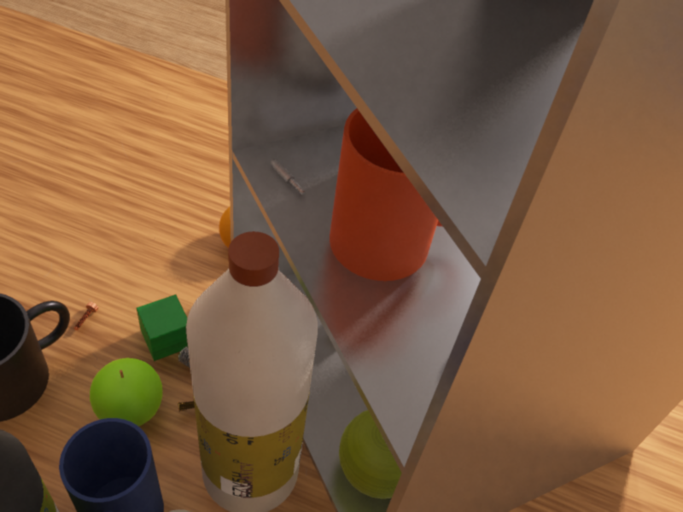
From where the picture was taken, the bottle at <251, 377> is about 46.1cm away.
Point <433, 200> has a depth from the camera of 32.8cm.
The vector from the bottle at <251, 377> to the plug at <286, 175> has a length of 20.4cm.
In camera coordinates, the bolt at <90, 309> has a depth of 75.0cm.
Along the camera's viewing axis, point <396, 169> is 56.6cm out.
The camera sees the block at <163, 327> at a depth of 70.6cm.
